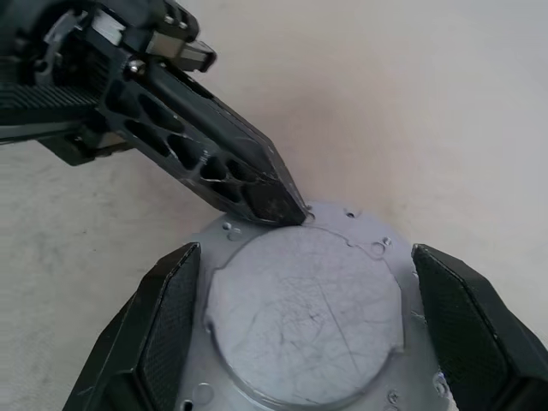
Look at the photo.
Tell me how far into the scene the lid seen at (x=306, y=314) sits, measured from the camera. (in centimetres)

Estimated at 8.8 cm.

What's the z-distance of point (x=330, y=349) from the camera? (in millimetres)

Its depth is about 83 mm.

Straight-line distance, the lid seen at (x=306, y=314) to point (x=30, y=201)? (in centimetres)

The distance is about 13.7 cm.

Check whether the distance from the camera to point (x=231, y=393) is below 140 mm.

Yes.

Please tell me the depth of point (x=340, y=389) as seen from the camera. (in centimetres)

7.7 cm.

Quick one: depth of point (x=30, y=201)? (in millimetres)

Looks like 150 mm.

